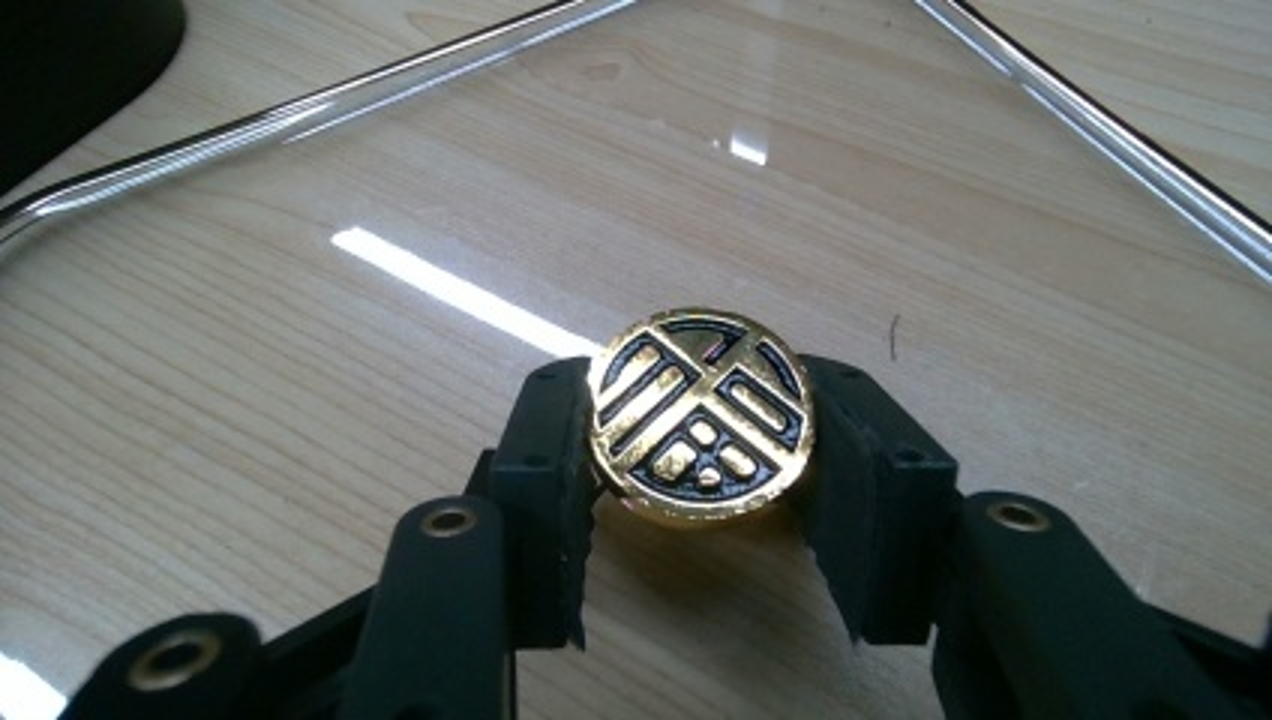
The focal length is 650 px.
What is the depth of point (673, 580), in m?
0.109
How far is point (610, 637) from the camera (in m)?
0.104
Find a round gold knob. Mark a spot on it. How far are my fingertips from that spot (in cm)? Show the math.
Where the fingertips would meet: at (686, 397), depth ≈ 11.2 cm
Round gold knob: at (694, 379), depth ≈ 7.9 cm
Forward = object depth − fingertip depth = 7.9 − 11.2 = -3.3 cm
Right of the fingertips ≈ -0.2 cm
Down from the fingertips ≈ -0.4 cm
Total distance = √(forward² + right² + down²) = √((-3.3)² + (-0.2)² + (-0.4)²) = 3.3 cm
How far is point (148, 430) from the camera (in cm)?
12.4
